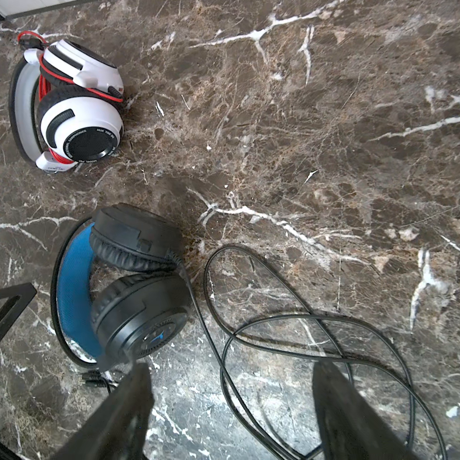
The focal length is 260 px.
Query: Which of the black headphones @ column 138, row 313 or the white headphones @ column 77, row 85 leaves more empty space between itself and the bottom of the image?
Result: The white headphones.
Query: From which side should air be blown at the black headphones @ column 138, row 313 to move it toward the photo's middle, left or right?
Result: Left.
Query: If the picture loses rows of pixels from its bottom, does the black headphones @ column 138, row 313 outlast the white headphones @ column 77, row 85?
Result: No.
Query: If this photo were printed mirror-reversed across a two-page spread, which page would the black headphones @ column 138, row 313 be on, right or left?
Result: Right.
